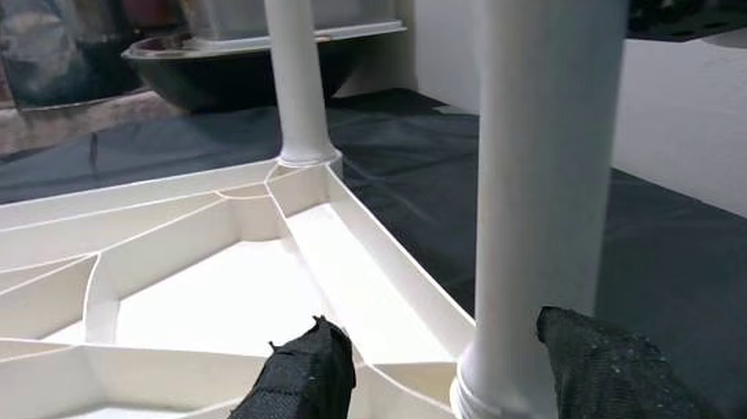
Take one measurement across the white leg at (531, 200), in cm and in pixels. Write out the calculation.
Real size ≈ 3.7 cm
Edge pixels: (478, 197), (606, 206)
Apparent size = √((606 − 478)² + (206 − 197)²) = 128 px
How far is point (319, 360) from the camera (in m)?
0.08
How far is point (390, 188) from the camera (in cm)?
47.4
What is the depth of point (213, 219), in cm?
37.3
